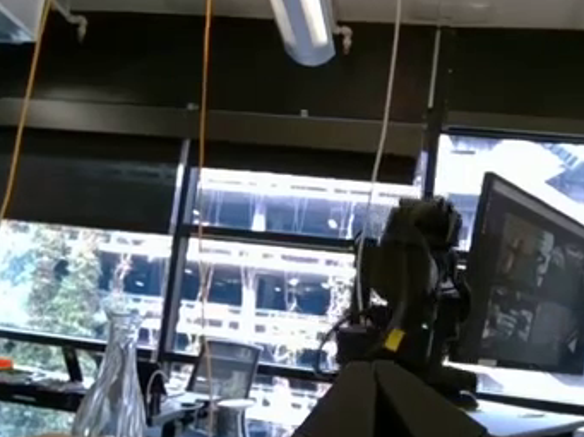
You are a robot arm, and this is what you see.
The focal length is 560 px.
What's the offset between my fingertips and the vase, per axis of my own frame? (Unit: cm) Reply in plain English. The move is 19.0 centimetres to the left, 21.8 centimetres down and 30.8 centimetres forward.
